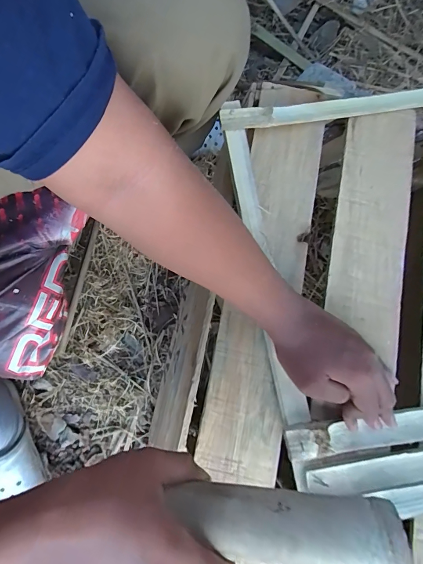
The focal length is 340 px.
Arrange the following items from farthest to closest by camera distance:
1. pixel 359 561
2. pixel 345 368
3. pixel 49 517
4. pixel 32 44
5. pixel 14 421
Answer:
pixel 14 421 → pixel 345 368 → pixel 359 561 → pixel 49 517 → pixel 32 44

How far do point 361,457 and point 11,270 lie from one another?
47.6 cm

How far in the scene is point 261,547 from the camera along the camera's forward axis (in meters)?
0.30

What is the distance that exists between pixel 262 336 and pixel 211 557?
206 mm

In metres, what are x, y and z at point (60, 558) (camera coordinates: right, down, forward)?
(-0.106, 0.178, 0.262)

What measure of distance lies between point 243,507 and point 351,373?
0.16 metres

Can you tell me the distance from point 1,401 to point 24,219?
0.39 metres

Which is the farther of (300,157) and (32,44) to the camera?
(300,157)

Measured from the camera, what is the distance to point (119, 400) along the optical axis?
72.8cm

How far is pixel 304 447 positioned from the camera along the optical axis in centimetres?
42.2

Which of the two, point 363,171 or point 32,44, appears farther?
point 363,171

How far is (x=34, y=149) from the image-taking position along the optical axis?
174 mm

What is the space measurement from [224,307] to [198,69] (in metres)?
0.27

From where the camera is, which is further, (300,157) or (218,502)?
(300,157)

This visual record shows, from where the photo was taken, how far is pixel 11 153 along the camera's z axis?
0.580 ft

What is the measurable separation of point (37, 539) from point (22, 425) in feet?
1.59

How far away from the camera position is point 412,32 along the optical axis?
83.1cm

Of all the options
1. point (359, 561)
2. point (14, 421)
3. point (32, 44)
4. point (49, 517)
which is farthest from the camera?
point (14, 421)

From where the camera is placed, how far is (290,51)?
0.81 metres

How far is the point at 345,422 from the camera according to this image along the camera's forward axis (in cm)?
43.8

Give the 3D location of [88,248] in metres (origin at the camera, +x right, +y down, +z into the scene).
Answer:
(-0.270, -0.079, 0.704)

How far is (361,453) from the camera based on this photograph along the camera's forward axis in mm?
442

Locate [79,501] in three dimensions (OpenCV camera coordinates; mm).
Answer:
(-97, 147, 266)
